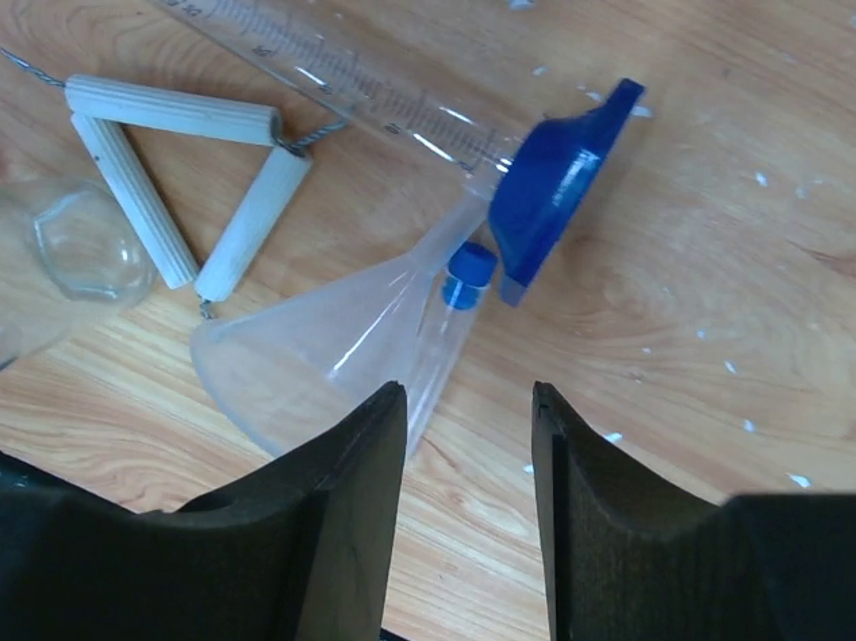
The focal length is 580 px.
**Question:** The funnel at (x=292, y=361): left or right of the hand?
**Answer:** Left

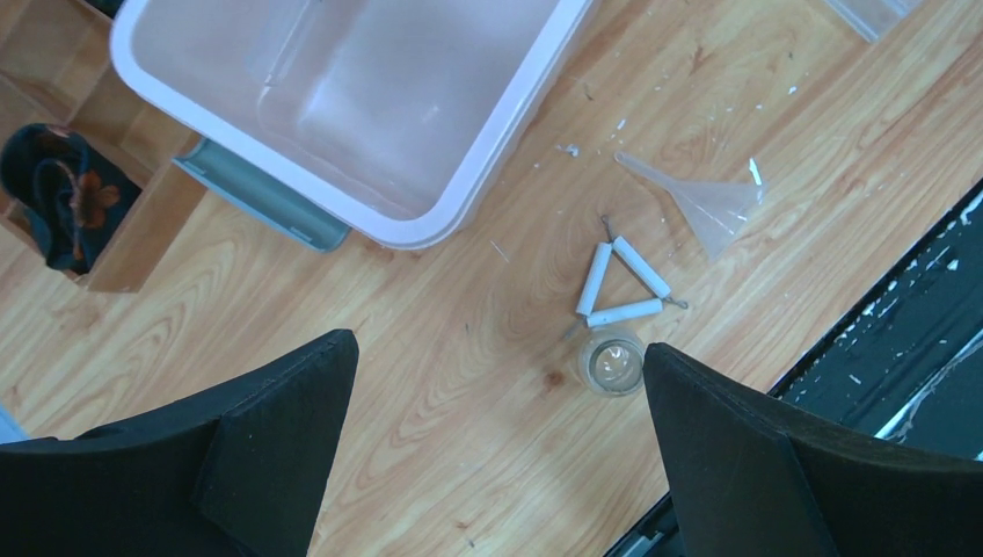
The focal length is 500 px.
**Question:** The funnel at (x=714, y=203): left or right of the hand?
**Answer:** Right

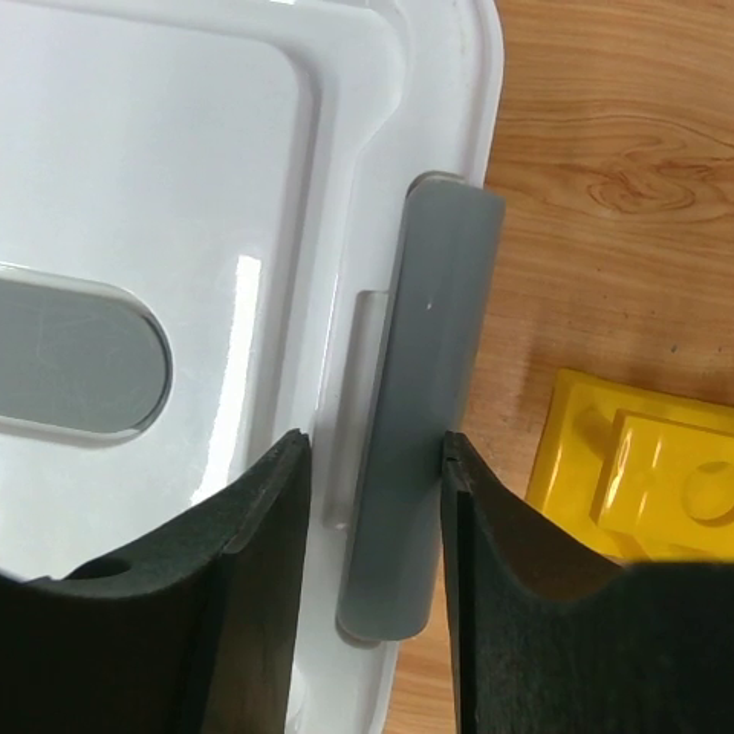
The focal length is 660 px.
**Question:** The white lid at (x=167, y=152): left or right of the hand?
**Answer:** Left

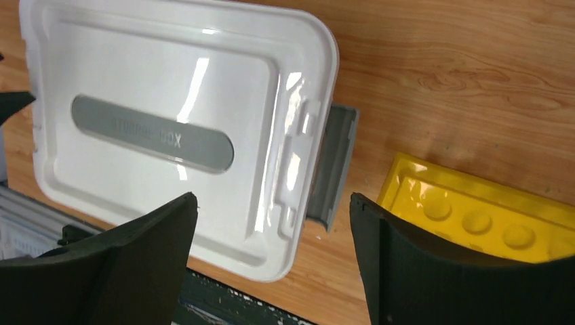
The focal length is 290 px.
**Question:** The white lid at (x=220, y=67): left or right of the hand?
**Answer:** Left

